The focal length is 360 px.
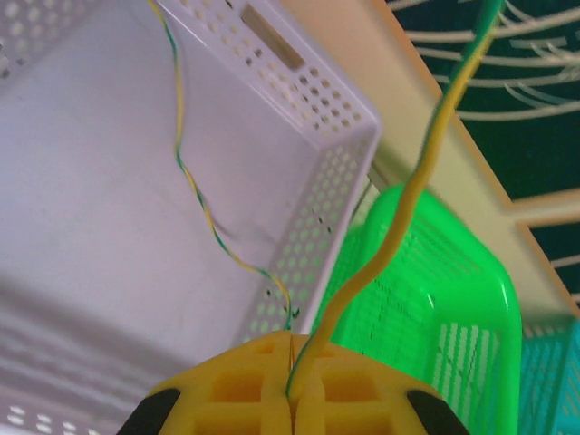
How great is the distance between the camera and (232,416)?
5.9cm

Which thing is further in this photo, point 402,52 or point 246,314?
point 402,52

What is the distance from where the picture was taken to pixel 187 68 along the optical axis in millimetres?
319

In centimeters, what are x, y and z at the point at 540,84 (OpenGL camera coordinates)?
(22.4, 12.0, -31.5)

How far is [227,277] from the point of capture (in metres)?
0.309

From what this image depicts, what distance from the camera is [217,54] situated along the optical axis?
0.335m

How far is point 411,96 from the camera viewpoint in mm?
383

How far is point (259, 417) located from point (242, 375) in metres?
0.015

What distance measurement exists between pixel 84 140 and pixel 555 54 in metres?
0.380

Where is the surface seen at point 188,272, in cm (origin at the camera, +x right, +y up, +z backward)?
(-8.1, -4.3, -29.0)

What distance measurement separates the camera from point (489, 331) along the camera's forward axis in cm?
41.8

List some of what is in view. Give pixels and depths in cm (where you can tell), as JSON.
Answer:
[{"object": "lilac basket", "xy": [348, 113], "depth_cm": 34.4}, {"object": "green-yellow wire", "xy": [427, 172]}]

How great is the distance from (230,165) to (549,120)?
0.987 ft

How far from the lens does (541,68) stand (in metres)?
0.305

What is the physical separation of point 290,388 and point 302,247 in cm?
26.0

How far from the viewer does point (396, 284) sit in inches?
17.17

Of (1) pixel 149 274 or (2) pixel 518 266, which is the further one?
(2) pixel 518 266

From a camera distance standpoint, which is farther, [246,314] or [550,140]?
[550,140]
